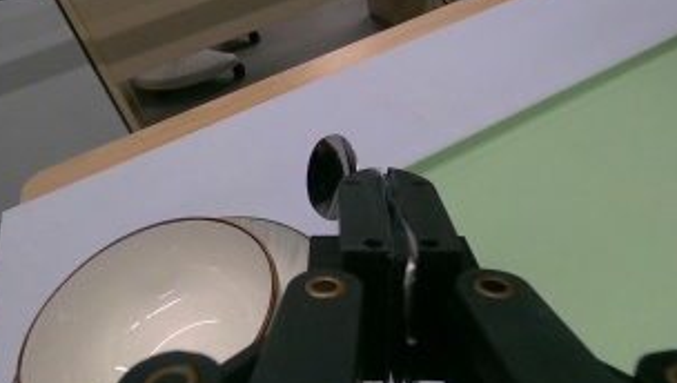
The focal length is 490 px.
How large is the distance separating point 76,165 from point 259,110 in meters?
0.210

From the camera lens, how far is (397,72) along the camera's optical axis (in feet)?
1.597

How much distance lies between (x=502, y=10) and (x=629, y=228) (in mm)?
353

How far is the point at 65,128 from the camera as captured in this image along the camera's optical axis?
1.333 meters

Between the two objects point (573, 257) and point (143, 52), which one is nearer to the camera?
point (573, 257)

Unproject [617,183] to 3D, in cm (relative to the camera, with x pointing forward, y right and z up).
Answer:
(31.1, 17.9, 0.5)

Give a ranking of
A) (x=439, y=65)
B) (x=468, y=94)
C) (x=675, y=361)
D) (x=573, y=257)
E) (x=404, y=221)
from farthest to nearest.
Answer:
1. (x=439, y=65)
2. (x=468, y=94)
3. (x=573, y=257)
4. (x=404, y=221)
5. (x=675, y=361)

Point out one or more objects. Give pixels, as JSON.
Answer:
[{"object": "spoon", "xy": [335, 177]}]

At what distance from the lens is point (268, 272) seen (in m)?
0.223

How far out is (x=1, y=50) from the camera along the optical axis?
3.868ft

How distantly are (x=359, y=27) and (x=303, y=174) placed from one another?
1.807 meters

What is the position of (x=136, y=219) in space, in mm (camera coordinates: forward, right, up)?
(385, -162, -22)

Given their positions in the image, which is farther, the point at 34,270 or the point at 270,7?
the point at 270,7

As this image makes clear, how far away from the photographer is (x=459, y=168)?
1.156ft

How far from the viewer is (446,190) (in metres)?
0.337

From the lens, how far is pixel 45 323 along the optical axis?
224mm

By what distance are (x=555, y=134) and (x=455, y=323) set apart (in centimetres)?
32.6

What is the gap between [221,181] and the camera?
0.401 metres
